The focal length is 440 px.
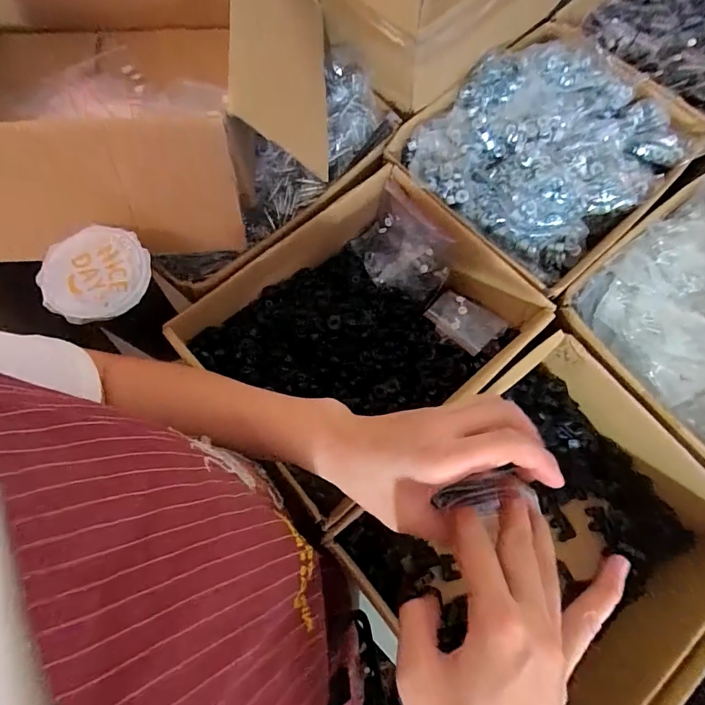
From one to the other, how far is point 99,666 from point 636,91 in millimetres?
711

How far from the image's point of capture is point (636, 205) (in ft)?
1.605

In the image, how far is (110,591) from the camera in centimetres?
18.6

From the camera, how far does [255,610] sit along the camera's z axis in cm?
22.9

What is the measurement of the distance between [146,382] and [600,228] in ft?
1.735

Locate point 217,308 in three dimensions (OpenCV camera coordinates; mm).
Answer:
(-144, -46, 465)

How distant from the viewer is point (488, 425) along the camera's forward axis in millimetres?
286

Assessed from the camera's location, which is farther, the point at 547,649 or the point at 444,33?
the point at 444,33

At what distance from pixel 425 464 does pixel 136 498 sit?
16.7cm

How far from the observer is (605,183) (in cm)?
49.1

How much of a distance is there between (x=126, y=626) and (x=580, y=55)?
0.703 m

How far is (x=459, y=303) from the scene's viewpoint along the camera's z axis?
52.7 cm

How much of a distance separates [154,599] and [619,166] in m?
0.586

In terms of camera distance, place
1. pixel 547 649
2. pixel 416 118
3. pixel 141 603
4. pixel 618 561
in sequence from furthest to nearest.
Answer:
pixel 416 118 → pixel 618 561 → pixel 547 649 → pixel 141 603

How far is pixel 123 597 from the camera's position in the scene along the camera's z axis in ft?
0.617

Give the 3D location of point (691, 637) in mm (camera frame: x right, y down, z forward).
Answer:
(272, 229, 352)

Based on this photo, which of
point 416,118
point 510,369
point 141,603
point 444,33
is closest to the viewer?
point 141,603

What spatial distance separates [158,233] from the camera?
0.412 metres

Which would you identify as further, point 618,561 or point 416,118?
point 416,118

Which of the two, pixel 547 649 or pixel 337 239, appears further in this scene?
pixel 337 239

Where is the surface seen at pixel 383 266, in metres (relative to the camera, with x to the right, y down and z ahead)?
(0.038, -0.106, 0.540)

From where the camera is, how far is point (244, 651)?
0.212 meters

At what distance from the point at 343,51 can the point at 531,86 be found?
0.228 m
